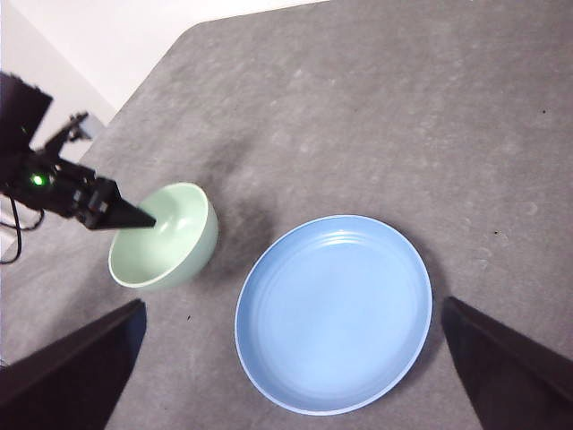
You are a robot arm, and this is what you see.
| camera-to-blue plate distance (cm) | 40 |
